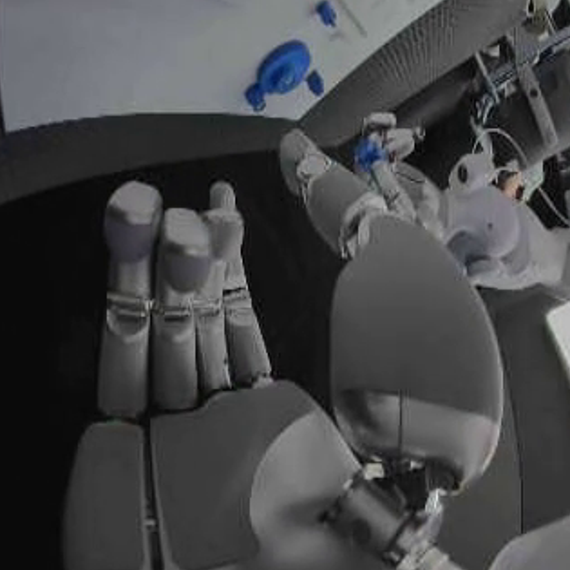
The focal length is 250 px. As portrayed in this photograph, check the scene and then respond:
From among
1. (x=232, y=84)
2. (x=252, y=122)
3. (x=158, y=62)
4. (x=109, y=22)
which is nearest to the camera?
(x=109, y=22)

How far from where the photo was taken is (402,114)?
3.891 feet

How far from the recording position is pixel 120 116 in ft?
0.53

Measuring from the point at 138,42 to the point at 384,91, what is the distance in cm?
51.2

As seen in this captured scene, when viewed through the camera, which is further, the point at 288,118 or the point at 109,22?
the point at 288,118

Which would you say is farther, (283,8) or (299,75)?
(299,75)

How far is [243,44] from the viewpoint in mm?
160

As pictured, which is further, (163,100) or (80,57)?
(163,100)

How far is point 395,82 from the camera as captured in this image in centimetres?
41.5

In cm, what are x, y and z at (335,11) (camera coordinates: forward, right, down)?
(16.4, 5.0, -19.9)

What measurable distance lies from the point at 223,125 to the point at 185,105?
3.43 inches

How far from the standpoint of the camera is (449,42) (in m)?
0.31

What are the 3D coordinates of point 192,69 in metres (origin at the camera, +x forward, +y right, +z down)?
(0.159, -0.076, -0.140)

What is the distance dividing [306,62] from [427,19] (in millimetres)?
213

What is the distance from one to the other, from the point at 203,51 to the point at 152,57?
42mm

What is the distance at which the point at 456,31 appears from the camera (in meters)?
0.28

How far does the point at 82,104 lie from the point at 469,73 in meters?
1.59

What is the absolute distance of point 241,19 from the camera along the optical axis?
13.4cm

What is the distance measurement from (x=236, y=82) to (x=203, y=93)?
3.5 cm

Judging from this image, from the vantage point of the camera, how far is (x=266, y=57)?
0.19 meters

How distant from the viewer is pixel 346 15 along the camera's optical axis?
174 millimetres

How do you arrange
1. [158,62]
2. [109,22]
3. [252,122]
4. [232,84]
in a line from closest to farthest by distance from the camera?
[109,22] < [158,62] < [232,84] < [252,122]

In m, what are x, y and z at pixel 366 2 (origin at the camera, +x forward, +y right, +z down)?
(0.157, 0.080, -0.207)
